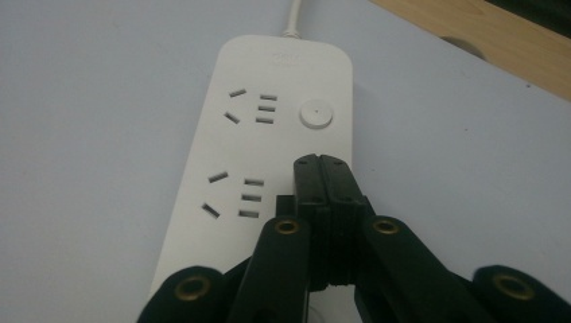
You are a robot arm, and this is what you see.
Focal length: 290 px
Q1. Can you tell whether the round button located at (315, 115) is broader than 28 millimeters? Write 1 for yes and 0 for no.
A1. 0

